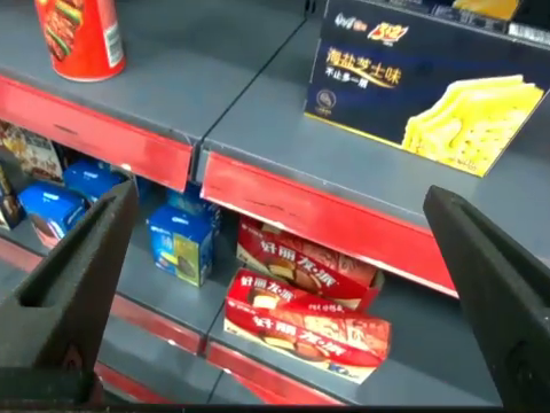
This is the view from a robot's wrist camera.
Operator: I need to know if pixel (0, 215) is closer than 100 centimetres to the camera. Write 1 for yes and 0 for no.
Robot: 1
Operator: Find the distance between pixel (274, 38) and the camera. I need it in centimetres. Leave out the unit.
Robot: 43.7
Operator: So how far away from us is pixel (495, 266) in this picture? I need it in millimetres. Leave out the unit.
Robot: 91
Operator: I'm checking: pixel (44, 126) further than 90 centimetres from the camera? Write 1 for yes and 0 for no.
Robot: 0
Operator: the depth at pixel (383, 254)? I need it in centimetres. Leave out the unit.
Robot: 29.2
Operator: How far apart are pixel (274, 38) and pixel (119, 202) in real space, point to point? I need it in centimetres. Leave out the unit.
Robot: 38.3
